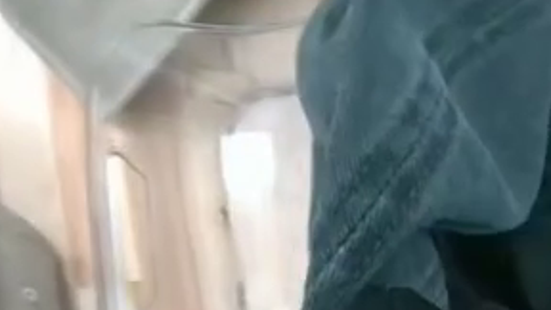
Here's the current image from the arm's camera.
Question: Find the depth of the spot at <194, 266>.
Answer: 35.3 cm

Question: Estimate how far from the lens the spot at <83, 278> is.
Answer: 37.6 cm

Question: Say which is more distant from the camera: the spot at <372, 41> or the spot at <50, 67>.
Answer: The spot at <50, 67>

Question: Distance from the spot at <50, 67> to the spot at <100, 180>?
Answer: 7.6 cm

